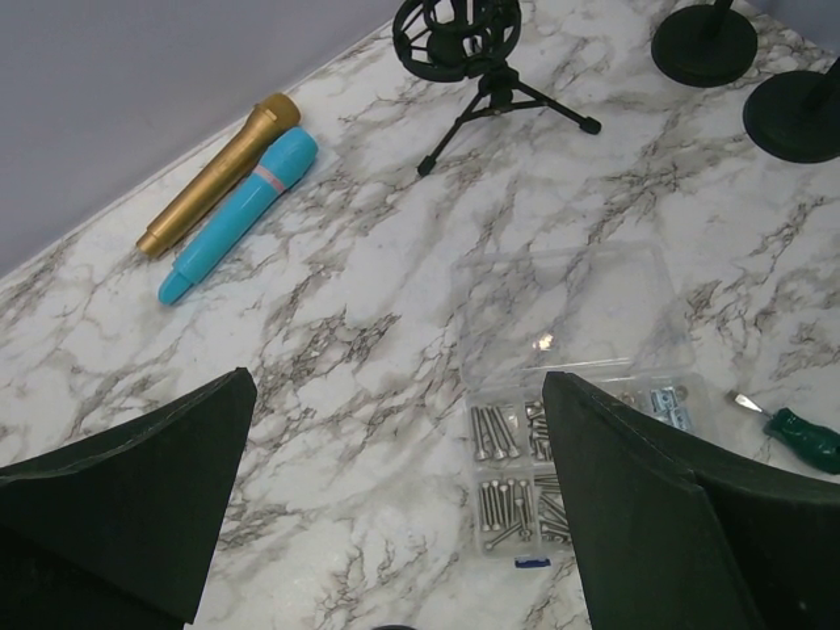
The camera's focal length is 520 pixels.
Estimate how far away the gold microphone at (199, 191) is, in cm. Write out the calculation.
True span ~ 23.0 cm
Opposite edges: (141, 250), (290, 100)
Span in the image = sqrt((290 - 141)**2 + (250 - 100)**2) = 211 px
Distance = focal length * true span / span in the image = 520 * 23.0 / 211 = 56.7 cm
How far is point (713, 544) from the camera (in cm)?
6.5
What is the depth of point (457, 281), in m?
0.517
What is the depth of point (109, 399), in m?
0.516
